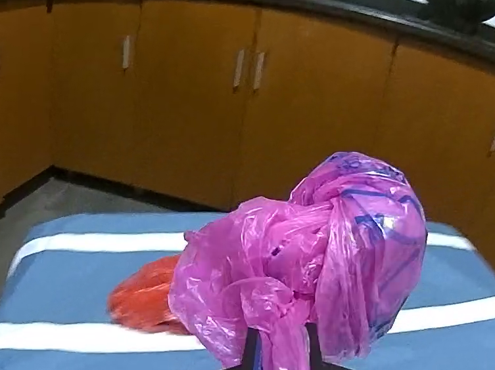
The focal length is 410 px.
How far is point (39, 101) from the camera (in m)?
1.193
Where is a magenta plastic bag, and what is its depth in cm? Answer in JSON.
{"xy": [334, 255], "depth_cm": 11.6}
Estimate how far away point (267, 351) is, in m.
0.103
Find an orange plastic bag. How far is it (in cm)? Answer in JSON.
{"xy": [140, 296], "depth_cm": 30.9}
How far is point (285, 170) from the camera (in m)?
1.226
